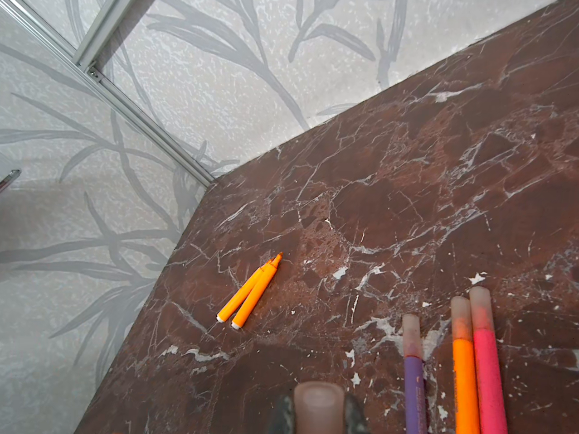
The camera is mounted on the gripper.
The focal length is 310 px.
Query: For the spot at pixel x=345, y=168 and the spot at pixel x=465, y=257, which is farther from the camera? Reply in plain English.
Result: It would be the spot at pixel x=345, y=168.
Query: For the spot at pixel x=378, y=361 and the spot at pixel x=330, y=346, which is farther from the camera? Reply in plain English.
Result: It would be the spot at pixel x=330, y=346.
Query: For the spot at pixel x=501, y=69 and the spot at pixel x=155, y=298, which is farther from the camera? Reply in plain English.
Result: It would be the spot at pixel x=155, y=298.
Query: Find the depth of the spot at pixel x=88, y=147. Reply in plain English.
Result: Close to 30.8 inches.
